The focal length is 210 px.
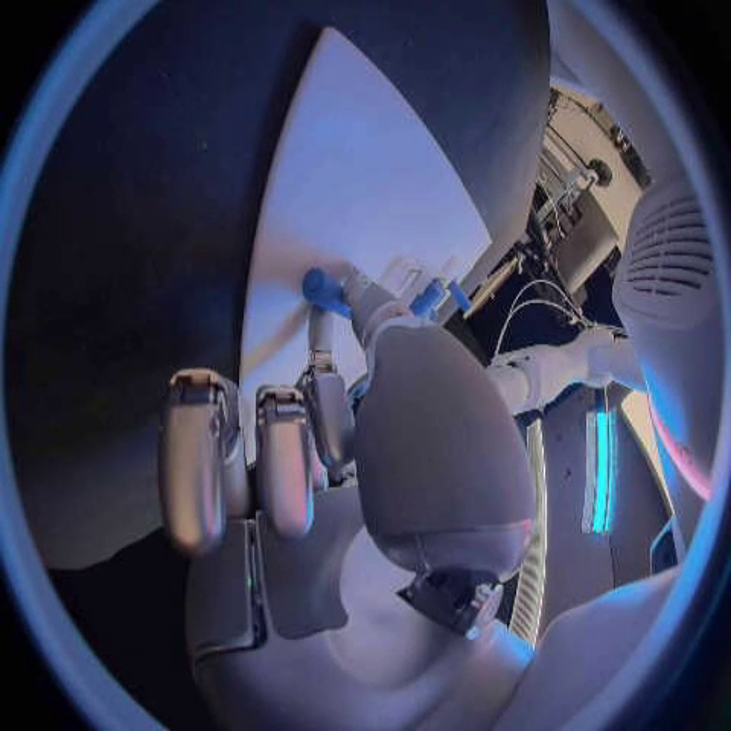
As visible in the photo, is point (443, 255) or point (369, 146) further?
point (443, 255)

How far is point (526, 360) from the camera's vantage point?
342 millimetres

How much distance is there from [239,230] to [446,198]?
13.6 centimetres

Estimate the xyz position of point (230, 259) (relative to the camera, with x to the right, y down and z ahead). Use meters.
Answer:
(-0.052, -0.034, 0.068)

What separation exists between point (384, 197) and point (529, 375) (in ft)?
1.369

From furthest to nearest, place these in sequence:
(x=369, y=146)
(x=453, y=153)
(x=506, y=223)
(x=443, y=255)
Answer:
(x=506, y=223)
(x=443, y=255)
(x=453, y=153)
(x=369, y=146)

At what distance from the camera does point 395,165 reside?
0.078 m

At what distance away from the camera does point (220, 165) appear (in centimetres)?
4.1

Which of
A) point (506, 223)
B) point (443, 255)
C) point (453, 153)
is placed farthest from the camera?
point (506, 223)

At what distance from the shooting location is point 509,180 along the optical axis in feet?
0.520

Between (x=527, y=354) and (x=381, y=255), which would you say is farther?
(x=527, y=354)

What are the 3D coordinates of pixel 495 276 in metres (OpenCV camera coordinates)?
(1.133, -0.596, 1.431)

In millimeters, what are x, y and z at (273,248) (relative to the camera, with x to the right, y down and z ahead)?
(-36, -38, 75)

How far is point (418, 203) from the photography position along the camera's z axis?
4.32 inches

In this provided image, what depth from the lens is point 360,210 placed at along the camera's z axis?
3.49 inches

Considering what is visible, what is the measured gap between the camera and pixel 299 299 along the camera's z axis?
10.9cm

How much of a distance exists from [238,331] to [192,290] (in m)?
0.036

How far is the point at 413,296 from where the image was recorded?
0.583 ft

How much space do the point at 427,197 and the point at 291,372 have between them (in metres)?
0.147

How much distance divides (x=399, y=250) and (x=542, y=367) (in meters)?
0.403

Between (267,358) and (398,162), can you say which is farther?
(267,358)

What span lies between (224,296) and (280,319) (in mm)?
36

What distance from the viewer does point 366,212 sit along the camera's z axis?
0.092 metres
